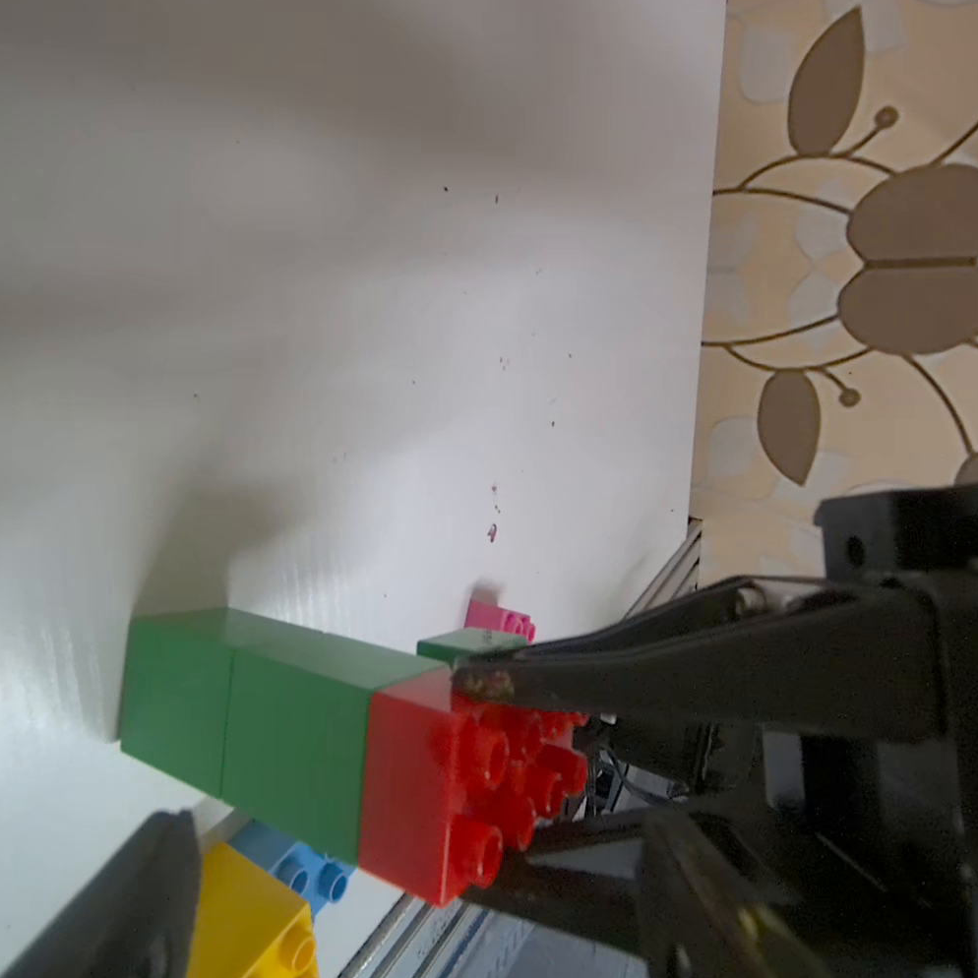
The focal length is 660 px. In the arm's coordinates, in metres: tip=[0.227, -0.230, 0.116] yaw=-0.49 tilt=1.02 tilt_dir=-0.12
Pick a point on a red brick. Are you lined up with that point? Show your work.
Red brick: at (423, 784)
Where the gripper would land if it went straight down: (52, 675)
Offset right in the picture ≈ 0.026 m
Offset up in the picture ≈ -0.010 m
Picture right, in the arm's axes = (cos(yaw), sin(yaw)) = (cos(-0.49), sin(-0.49)) = (0.882, -0.471)
Picture up, in the arm's axes = (-sin(yaw), cos(yaw)) = (0.471, 0.882)
Move = offset right × picture right + offset up × picture up = 0.026 × (0.882, -0.471) + (-0.010) × (0.471, 0.882) = (0.018, -0.021) m
New position = tip + move = (0.227, -0.230) + (0.018, -0.021) = (0.245, -0.251) m
Length of the move = √(0.018² + (-0.021)²) = 0.028 m
Lined up (within 0.02 m)? 0.028 ≥ 0.02, so no
